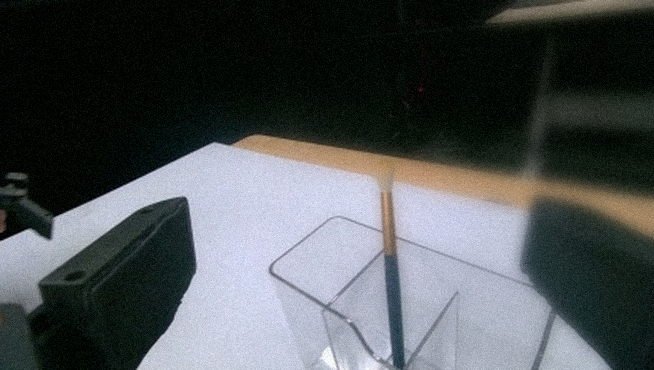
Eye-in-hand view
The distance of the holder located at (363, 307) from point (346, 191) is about 0.254m.
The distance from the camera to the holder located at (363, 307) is 0.194m.
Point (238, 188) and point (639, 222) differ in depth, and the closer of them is point (639, 222).
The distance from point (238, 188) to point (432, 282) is 0.366m.
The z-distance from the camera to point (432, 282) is 0.190m.
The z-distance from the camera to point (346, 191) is 0.440m.
